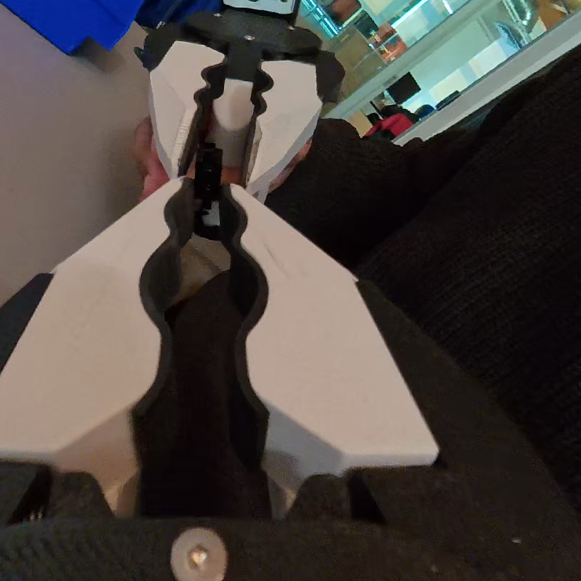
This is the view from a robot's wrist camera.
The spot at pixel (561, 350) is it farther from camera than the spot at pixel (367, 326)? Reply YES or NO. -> YES.
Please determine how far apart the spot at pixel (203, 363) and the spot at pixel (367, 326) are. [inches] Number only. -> 6.7
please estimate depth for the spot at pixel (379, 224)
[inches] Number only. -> 15.8
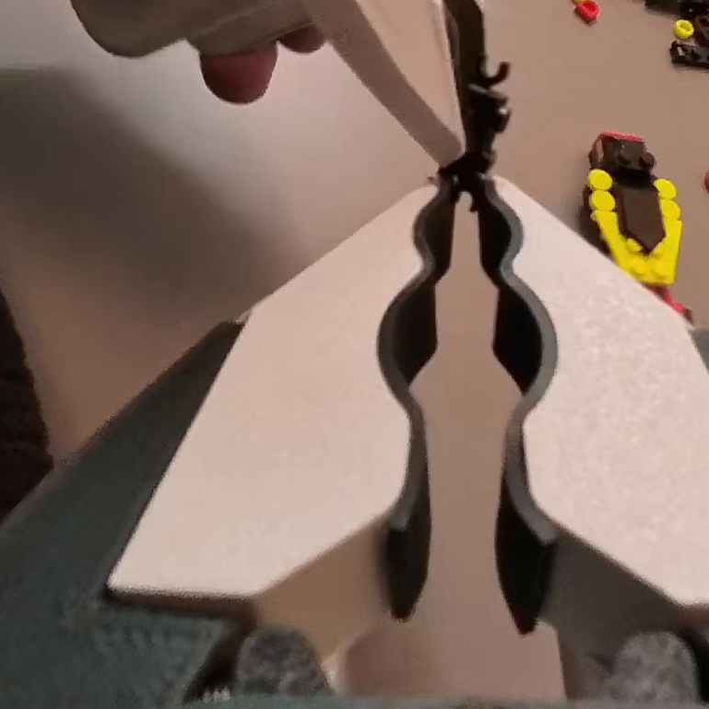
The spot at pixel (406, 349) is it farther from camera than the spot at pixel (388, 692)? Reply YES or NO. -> NO.
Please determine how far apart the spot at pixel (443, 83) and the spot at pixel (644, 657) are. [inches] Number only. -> 3.7
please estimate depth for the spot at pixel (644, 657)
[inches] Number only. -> 2.4
